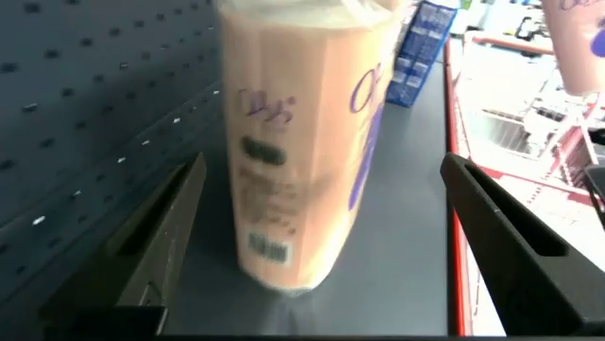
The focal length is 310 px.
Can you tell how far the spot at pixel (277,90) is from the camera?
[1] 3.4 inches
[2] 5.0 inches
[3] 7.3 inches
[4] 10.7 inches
2

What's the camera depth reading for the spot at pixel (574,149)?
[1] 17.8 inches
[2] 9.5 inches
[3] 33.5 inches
3

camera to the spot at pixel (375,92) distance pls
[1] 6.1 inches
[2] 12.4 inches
1

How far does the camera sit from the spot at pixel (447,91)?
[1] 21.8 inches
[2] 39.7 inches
1

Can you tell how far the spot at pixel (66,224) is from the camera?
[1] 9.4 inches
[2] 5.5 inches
1

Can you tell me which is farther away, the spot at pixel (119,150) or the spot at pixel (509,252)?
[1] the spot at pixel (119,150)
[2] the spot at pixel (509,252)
1

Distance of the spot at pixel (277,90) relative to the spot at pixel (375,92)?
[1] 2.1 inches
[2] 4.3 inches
1

